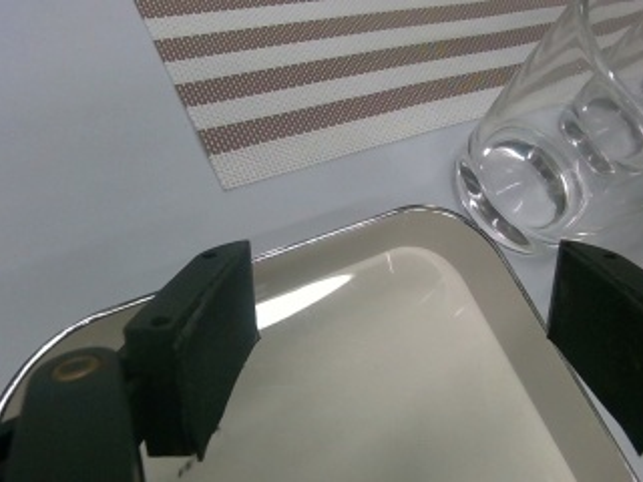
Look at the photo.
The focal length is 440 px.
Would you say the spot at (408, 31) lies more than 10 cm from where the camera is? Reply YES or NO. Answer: YES
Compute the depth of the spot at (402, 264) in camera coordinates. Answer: roughly 16.1 cm
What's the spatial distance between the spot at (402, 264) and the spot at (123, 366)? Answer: roughly 11.3 cm
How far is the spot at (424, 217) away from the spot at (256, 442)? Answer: roughly 9.0 cm
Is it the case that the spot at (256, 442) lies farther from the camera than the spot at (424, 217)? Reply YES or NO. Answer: NO
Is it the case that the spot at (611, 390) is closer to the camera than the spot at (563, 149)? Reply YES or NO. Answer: YES
